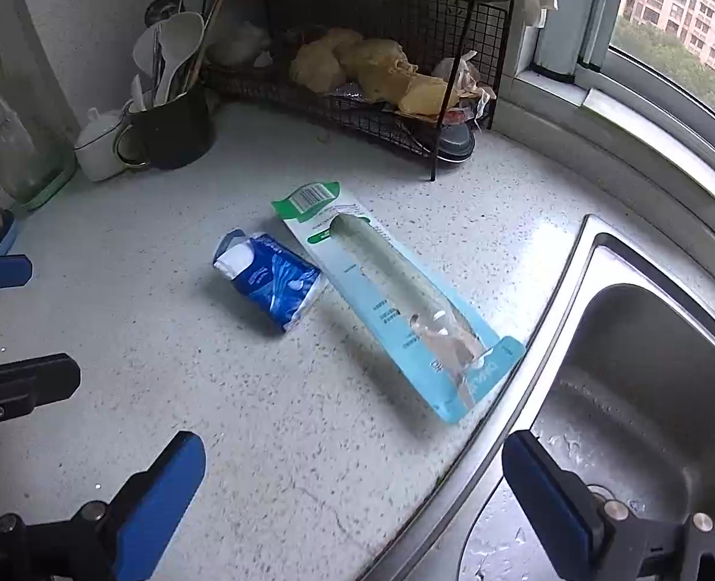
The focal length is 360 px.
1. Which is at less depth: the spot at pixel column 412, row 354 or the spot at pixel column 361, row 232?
spot at pixel column 412, row 354
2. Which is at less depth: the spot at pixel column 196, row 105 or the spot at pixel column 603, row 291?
spot at pixel column 603, row 291
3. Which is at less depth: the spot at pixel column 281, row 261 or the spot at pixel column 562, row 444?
spot at pixel column 281, row 261
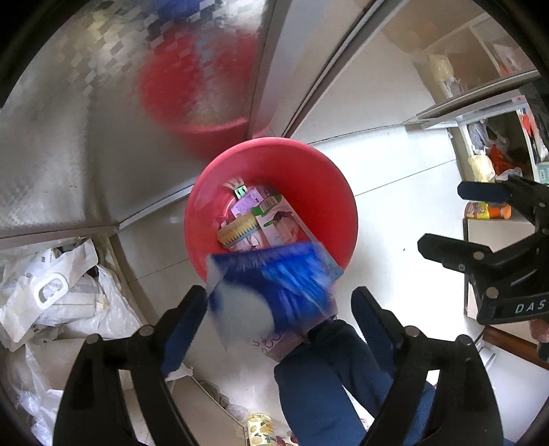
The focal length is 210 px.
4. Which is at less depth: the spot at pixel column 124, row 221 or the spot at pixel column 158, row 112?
spot at pixel column 158, row 112
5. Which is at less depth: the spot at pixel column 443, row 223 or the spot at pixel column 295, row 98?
spot at pixel column 295, row 98
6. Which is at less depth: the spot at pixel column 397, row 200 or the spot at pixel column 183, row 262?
spot at pixel column 183, row 262
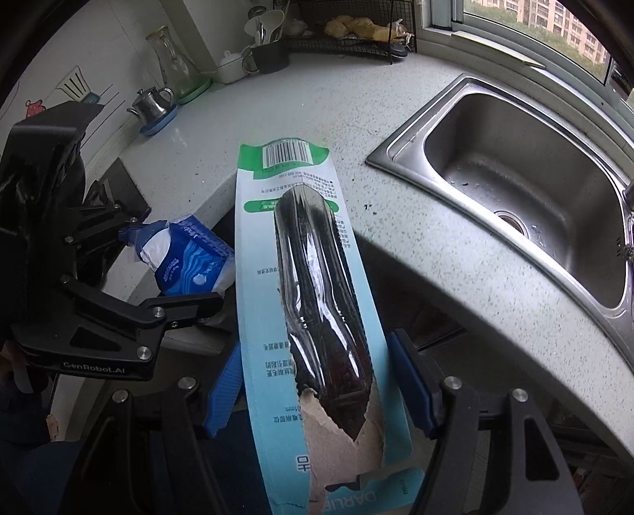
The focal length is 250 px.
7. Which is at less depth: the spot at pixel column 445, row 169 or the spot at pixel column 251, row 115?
spot at pixel column 251, row 115
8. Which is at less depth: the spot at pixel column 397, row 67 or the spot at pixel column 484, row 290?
spot at pixel column 484, row 290
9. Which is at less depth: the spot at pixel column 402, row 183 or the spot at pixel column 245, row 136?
spot at pixel column 402, row 183
